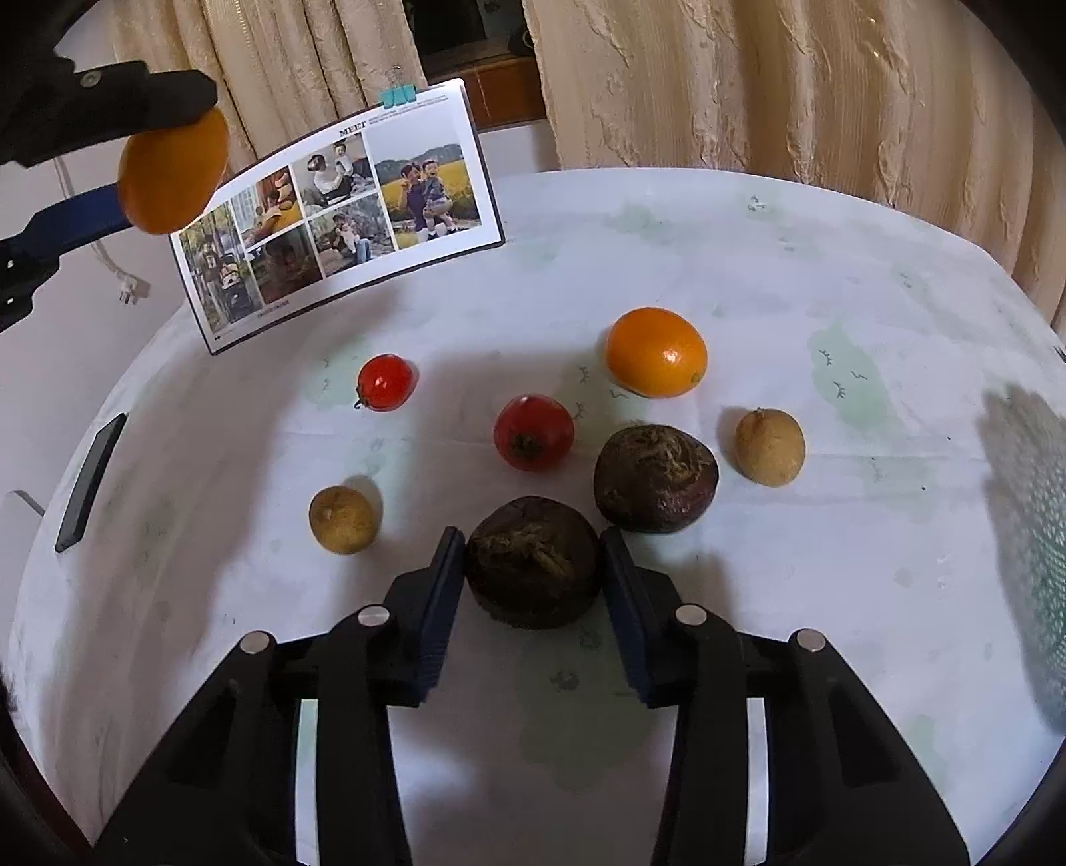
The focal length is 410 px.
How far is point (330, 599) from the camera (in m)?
0.134
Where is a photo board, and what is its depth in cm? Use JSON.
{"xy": [334, 207], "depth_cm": 26.8}
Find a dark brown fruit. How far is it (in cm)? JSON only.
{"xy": [533, 560], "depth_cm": 10.2}
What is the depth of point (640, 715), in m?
0.092
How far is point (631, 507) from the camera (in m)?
0.119
